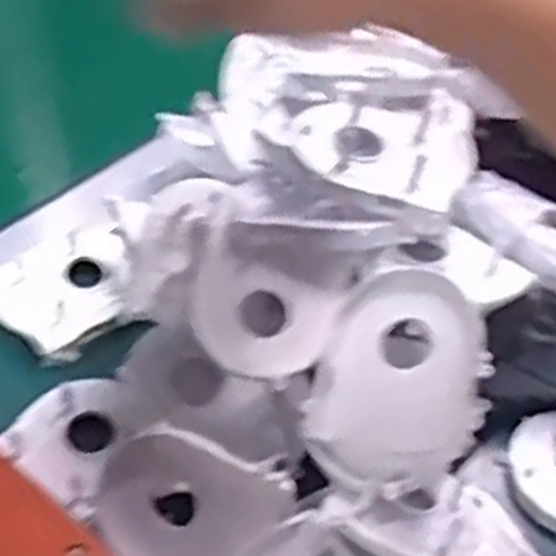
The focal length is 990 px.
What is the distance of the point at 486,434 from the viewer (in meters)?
0.492

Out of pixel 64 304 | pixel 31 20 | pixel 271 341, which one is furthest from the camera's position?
pixel 31 20

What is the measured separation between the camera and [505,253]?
1.539 ft

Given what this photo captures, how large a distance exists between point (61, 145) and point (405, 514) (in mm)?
882

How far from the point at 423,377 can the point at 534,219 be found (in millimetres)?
106

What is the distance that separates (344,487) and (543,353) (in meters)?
0.126

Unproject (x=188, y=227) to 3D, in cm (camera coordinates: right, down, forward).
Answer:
(-4.2, -2.3, 46.2)

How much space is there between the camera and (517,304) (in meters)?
0.460

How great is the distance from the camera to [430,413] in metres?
0.423

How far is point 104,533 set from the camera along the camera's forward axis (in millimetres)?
429

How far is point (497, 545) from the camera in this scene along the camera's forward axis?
0.434 m

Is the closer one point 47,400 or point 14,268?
point 47,400

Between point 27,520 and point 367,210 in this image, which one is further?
point 367,210

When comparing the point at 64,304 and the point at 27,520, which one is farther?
the point at 64,304

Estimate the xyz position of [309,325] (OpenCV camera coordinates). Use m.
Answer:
(0.014, 0.021, 0.441)

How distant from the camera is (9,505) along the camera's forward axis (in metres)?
0.367

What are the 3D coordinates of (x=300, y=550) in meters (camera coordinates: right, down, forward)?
(0.009, 0.111, 0.402)

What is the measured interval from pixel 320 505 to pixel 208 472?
5.2cm

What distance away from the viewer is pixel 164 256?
460 millimetres

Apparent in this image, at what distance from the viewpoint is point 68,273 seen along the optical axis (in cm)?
52.2

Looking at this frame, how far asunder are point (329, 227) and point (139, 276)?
0.091 metres

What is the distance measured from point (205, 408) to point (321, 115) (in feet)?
0.484

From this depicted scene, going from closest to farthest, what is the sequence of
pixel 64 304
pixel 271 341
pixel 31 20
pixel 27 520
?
pixel 27 520
pixel 271 341
pixel 64 304
pixel 31 20
